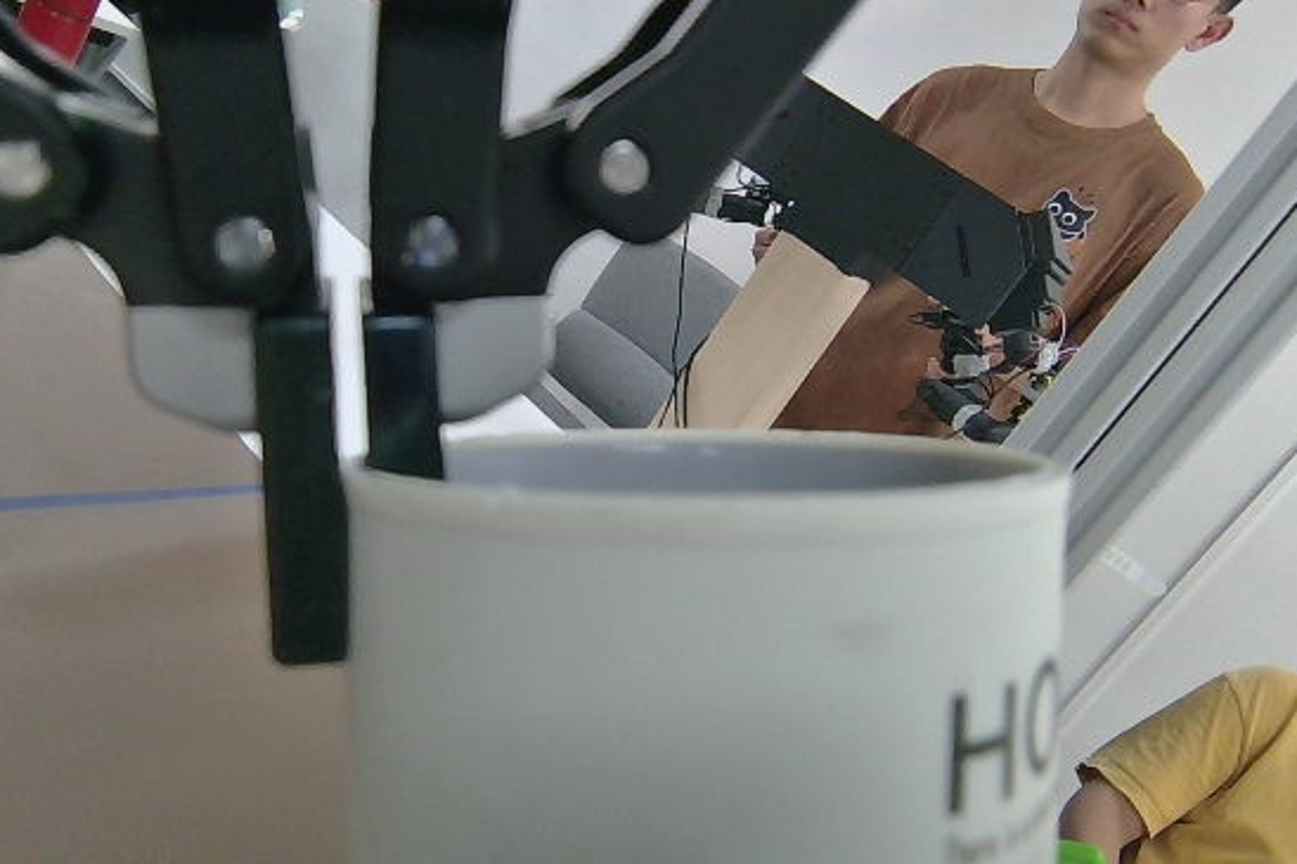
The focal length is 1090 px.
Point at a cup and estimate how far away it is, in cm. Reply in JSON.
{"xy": [706, 697], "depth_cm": 10.0}
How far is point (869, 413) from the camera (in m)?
1.604
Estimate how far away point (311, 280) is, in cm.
10.6
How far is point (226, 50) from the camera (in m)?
0.096
